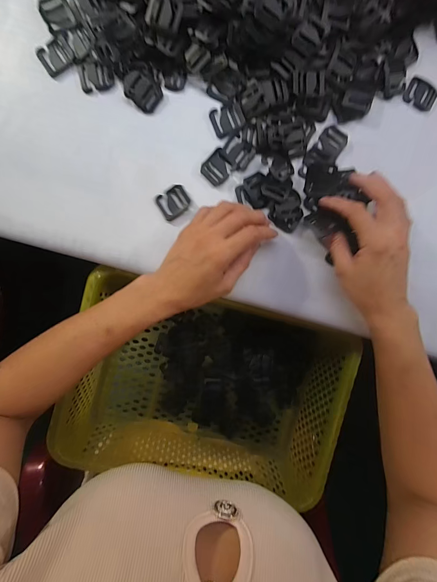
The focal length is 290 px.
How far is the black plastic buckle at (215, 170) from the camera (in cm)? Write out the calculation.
Opposite edges: (200, 170), (221, 148)
True span ≈ 3.3 cm
Span in pixels = √((221 − 200)² + (170 − 148)²) = 30 px
Distance = focal length × true span ÷ span in pixels = 290 × 3.3 ÷ 30 = 31.9 cm
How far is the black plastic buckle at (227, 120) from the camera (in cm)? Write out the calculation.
Opposite edges: (212, 126), (243, 114)
True span ≈ 3.6 cm
Span in pixels = √((243 − 212)² + (126 − 114)²) = 33 px
Distance = focal length × true span ÷ span in pixels = 290 × 3.6 ÷ 33 = 31.6 cm
